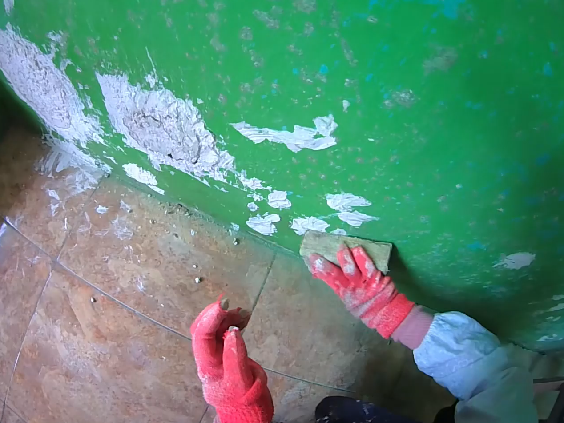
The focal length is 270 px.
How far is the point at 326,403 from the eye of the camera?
0.336m

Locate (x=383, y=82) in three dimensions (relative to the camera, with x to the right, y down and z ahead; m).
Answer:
(0.078, -0.093, 0.176)

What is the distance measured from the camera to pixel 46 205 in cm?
42.4

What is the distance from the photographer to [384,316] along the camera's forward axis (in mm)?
355

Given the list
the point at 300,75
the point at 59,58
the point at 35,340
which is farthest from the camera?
the point at 35,340

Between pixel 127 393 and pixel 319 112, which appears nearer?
pixel 319 112

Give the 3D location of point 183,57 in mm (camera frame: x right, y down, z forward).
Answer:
(-84, -139, 205)

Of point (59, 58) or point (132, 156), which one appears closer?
point (59, 58)

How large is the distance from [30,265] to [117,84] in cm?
43.6

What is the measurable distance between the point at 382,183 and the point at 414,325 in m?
0.213

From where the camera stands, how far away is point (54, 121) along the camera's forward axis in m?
0.382

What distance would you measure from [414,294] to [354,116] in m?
0.508

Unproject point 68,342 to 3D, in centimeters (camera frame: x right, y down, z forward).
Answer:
(-39.3, 25.9, 35.7)

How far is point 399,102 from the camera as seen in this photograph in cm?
18.5

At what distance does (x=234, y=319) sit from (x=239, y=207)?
226 millimetres

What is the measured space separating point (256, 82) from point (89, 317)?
0.491 m

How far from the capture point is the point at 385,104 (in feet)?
0.631

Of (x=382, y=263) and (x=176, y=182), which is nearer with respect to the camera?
(x=382, y=263)

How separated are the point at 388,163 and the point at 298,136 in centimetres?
9.1

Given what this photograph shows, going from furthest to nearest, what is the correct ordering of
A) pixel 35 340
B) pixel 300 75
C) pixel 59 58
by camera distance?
pixel 35 340 → pixel 59 58 → pixel 300 75

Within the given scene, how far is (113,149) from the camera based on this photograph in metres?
0.406

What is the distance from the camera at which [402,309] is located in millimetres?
347

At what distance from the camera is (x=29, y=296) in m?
0.355
